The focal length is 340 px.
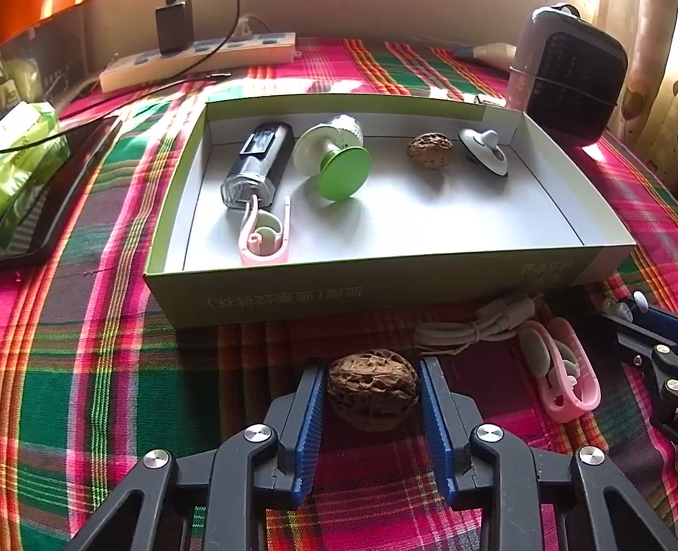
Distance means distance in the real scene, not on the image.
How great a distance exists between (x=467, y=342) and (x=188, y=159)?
0.164 m

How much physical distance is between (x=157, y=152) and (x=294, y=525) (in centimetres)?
24.4

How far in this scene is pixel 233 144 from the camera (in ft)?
0.719

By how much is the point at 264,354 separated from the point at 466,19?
60.5cm

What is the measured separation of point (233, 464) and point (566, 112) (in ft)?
1.155

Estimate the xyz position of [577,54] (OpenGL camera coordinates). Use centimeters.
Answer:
(20.2, 19.7, -20.0)

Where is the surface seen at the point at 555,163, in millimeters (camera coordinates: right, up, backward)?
(151, 81, -200)

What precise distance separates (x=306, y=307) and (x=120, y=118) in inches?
9.94

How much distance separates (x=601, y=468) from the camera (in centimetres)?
5.2

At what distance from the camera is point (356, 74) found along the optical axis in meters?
0.331

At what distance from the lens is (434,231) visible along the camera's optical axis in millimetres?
180

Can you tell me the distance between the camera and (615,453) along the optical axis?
10.4 centimetres

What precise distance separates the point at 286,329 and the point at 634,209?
31.7 cm

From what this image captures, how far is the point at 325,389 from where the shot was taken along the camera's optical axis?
112mm

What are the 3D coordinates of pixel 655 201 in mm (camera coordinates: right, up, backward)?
(340, 83, -248)

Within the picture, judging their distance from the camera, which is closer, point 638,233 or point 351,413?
point 351,413

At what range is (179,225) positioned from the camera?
14.9cm

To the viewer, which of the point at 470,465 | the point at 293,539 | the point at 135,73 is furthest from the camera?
the point at 135,73

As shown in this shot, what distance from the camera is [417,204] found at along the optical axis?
19.2 cm

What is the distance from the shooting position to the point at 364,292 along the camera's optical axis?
132mm

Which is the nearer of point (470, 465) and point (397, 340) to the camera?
point (470, 465)

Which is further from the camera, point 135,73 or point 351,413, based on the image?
point 135,73

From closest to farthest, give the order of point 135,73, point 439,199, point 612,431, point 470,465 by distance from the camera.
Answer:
point 470,465 < point 612,431 < point 439,199 < point 135,73
